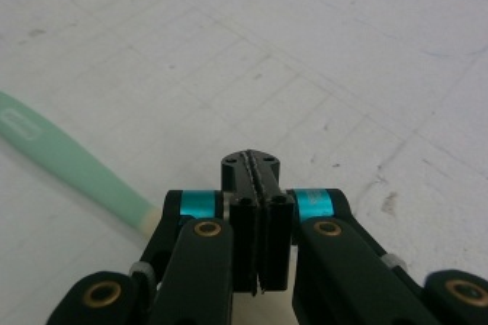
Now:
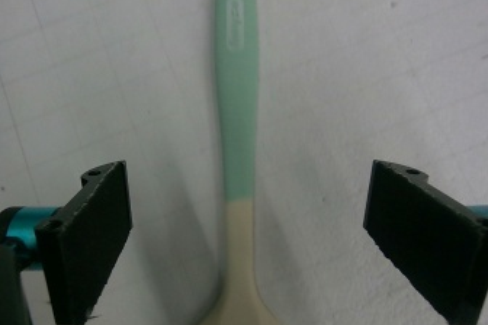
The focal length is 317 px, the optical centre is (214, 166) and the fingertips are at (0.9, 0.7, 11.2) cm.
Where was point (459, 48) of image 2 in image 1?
[235, 78]
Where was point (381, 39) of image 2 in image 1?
[171, 91]
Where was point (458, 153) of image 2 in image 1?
[270, 149]
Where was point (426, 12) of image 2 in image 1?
[199, 64]
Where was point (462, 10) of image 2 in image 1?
[225, 55]
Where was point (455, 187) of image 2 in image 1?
[281, 175]
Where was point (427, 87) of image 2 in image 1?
[222, 112]
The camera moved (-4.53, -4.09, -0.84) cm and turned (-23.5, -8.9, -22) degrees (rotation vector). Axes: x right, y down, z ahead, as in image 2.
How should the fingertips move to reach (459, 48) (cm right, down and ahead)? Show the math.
In image 1: (235, 78)
Lens distortion: small
Without the rotation = (235, 78) rotated by (23.5, 8.9, 22) degrees = (366, -63)
Shift in y = -63 - 48 = -111 px
Pixels from centre = -63 - 166 = -229 px
Depth = (focal length * move down - pixels from centre * move ahead) / shift = (317 * (-4.09) - (-229) * (-0.84)) / (-111) = (-1296.53 - 192.36) / (-111) = -1488.89 / (-111) = 13.4 cm
Right of the camera = (x - centre x) * depth / focal length = (459 - 214) * 13.4 / 317 = 10.4 cm
Down from the camera = (y - centre y) * depth / focal length = (48 - 166) * 13.4 / 317 = -5.0 cm
From the fingertips = (right, down, depth) - fingertips = (10.4, -5.0, 13.4) - (0.9, 0.7, 11.2) = (9.5, -5.7, 2.2) cm
Would the fingertips close on that exact spot? no
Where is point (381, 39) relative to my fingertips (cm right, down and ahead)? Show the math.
In image 1: (171, 91)
Lens distortion: small
Without the rotation = (171, 91) rotated by (23.5, 8.9, 22) degrees = (283, -71)
Shift in y = -71 - 39 = -110 px
Pixels from centre = -71 - 166 = -237 px
Depth = (focal length * move down - pixels from centre * move ahead) / shift = (317 * (-4.09) - (-237) * (-0.84)) / (-110) = (-1296.53 - 199.08) / (-110) = -1495.61 / (-110) = 13.6 cm
Right of the camera = (x - centre x) * depth / focal length = (381 - 214) * 13.6 / 317 = 7.2 cm
Down from the camera = (y - centre y) * depth / focal length = (39 - 166) * 13.6 / 317 = -5.4 cm
From the fingertips = (right, down, depth) - fingertips = (7.2, -5.4, 13.6) - (0.9, 0.7, 11.2) = (6.3, -6.1, 2.4) cm
Would the fingertips close on that exact spot? no
